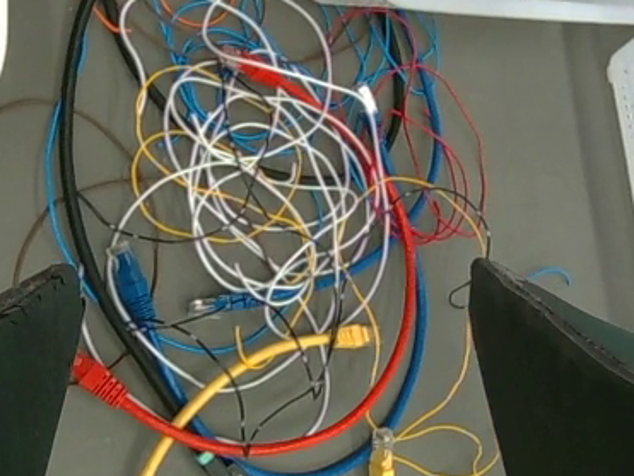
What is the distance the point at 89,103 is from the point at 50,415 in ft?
0.842

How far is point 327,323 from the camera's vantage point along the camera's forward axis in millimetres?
409

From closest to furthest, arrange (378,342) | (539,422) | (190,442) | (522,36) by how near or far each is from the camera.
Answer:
1. (539,422)
2. (190,442)
3. (378,342)
4. (522,36)

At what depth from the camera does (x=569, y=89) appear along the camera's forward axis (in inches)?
24.37

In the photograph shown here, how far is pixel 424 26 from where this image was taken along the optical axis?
514mm

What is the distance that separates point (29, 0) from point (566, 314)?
32.9 cm

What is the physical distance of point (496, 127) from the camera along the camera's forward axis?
54.8 cm

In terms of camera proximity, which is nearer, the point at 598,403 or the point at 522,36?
the point at 598,403

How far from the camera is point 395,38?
489mm

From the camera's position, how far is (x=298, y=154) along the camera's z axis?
41.4 centimetres

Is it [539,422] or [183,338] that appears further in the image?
[183,338]

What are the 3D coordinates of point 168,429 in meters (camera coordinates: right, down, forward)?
(-0.073, 0.094, 0.330)

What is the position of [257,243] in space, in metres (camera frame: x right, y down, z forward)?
(-0.036, 0.003, 0.394)

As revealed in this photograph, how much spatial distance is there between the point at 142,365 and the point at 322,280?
125 millimetres

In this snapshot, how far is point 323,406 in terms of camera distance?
408 millimetres

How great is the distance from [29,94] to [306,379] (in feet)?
0.736

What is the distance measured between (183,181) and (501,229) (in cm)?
27.4

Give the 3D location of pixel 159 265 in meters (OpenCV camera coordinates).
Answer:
(-0.086, 0.015, 0.360)

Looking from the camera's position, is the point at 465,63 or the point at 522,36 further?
the point at 522,36

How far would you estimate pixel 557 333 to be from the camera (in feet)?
0.347

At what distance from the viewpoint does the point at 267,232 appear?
1.310 ft

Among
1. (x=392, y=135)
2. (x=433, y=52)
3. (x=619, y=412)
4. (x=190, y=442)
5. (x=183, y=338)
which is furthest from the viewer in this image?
(x=433, y=52)

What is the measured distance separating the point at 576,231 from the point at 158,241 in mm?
390
